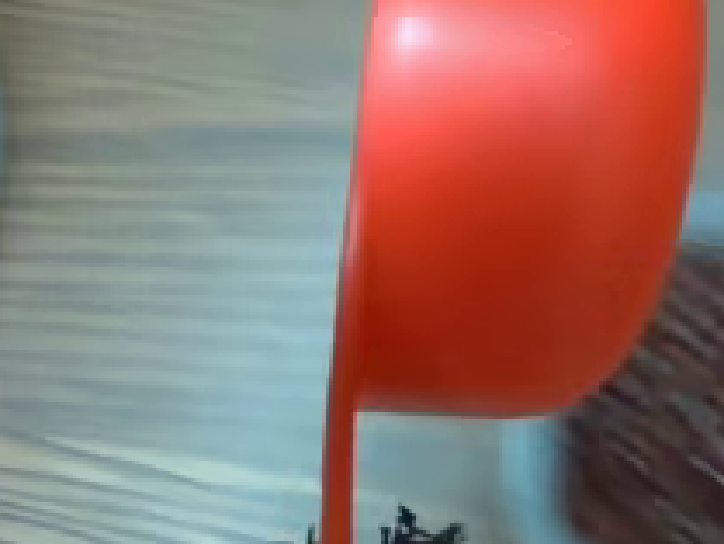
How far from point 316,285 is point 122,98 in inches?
3.70

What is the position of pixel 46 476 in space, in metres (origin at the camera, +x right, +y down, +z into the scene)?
(-0.104, 0.067, 0.377)

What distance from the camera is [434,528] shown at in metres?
0.365

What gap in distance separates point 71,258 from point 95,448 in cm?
6.4

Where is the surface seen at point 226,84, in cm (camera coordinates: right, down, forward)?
(-4.6, -6.4, 38.3)

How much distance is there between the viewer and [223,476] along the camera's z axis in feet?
1.219

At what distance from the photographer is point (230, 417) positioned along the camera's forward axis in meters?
0.373

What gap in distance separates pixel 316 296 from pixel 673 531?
0.435 ft

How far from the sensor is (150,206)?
15.03 inches

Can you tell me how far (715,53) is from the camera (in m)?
0.371

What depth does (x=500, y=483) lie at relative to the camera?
0.364 meters

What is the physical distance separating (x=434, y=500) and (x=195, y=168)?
135 mm

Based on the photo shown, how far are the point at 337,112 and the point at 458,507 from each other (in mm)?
135

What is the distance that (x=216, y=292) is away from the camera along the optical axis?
0.377 m

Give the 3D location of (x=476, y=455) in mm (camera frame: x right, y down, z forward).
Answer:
(37, 58, 366)

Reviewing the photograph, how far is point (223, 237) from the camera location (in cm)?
37.9

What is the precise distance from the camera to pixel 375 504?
1.204 ft
